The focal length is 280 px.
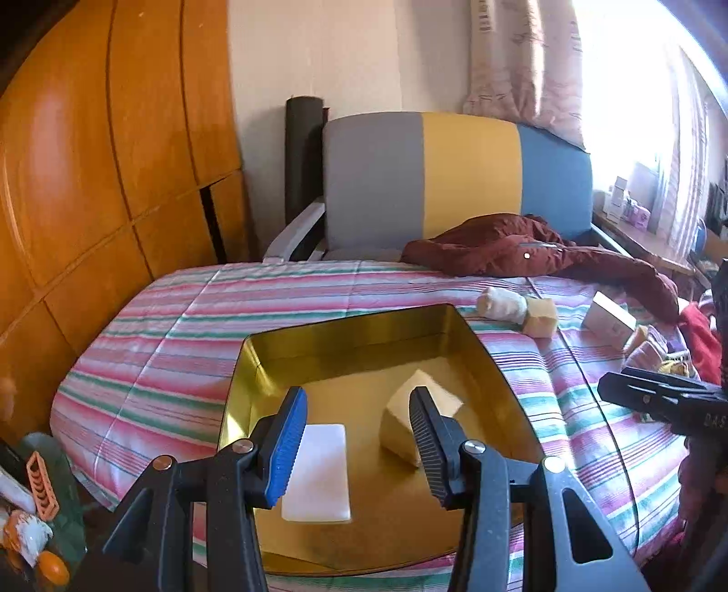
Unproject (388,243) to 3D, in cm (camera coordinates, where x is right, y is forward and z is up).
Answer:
(11.8, 104.0, 28.7)

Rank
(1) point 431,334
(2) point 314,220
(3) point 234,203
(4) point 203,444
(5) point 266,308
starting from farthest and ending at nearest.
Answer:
(3) point 234,203 → (2) point 314,220 → (5) point 266,308 → (1) point 431,334 → (4) point 203,444

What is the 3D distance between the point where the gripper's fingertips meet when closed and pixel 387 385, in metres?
0.201

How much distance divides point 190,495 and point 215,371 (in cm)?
34.0

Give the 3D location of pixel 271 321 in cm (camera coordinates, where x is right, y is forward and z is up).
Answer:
(-14.1, 44.1, -0.5)

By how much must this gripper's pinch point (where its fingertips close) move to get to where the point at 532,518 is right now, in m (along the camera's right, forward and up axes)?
(0.045, -0.083, -0.017)

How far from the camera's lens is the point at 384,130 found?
854mm

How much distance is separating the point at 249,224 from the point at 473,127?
1133mm

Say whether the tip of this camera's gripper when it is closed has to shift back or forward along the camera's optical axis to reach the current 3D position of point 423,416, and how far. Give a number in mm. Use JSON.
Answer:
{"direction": "back", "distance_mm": 42}

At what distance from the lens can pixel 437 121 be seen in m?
0.802

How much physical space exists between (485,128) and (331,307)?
90.7 cm

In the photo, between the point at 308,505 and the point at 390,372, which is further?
the point at 390,372

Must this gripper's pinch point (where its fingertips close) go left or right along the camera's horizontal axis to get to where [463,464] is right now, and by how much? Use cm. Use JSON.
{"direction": "right", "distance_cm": 2.9}

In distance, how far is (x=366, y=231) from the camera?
1035 mm

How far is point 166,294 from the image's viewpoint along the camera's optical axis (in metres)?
0.556

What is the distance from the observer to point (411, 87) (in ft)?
2.889

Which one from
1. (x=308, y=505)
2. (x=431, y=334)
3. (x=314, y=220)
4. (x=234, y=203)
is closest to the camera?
(x=308, y=505)

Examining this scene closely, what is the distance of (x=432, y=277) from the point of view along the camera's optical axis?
504mm

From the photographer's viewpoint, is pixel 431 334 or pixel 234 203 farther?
pixel 234 203

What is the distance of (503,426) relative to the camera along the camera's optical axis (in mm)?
242

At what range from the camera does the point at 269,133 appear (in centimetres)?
108.6

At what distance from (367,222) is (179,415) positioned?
0.913 meters

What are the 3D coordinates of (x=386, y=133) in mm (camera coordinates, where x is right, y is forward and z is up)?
(106, 856, 676)

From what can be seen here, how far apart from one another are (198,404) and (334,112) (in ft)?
4.094

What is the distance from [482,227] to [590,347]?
0.365 metres

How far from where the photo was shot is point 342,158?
927 mm

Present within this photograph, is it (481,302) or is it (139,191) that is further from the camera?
(139,191)
